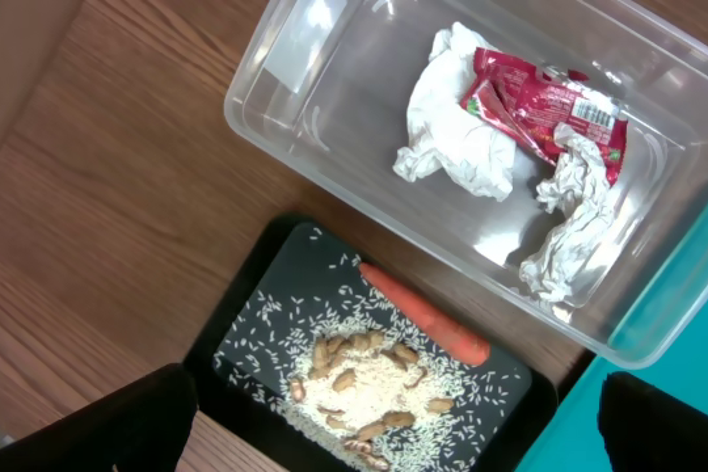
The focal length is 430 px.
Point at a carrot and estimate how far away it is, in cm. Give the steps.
Position in the image: (424, 315)
Opposite edges: (362, 276), (486, 360)
Span in the image = sqrt((486 - 362)**2 + (360 - 276)**2) = 150 px
Physical span ~ 12.2 cm
Depth = focal length * physical span / span in the image = 430 * 12.2 / 150 = 35.0 cm
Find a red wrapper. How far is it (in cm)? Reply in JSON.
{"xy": [547, 106], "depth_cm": 31.3}
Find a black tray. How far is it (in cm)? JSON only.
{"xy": [261, 295], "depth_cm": 37.7}
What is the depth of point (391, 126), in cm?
36.0
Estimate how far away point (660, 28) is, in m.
0.249
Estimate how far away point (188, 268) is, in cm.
38.3
